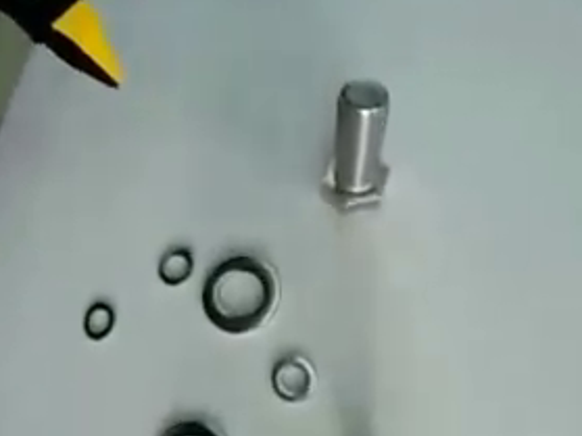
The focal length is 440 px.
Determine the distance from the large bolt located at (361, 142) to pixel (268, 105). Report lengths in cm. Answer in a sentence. The straight-line distance between the large bolt located at (361, 142) and pixel (268, 105) is 9.4 cm.
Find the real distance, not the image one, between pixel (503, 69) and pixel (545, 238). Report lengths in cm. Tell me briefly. The distance from pixel (503, 69) to pixel (545, 238) is 12.6 cm.
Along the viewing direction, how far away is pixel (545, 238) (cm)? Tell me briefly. Judging by eye, pixel (545, 238) is 19.9 cm from the camera.
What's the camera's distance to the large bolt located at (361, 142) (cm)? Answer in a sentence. The range from the camera to the large bolt located at (361, 142) is 17.5 cm.
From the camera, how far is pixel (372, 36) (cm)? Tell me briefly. Judging by eye, pixel (372, 36) is 27.7 cm from the camera.
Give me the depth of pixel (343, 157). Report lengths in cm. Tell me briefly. The range from the camera to pixel (343, 157) is 18.9 cm.
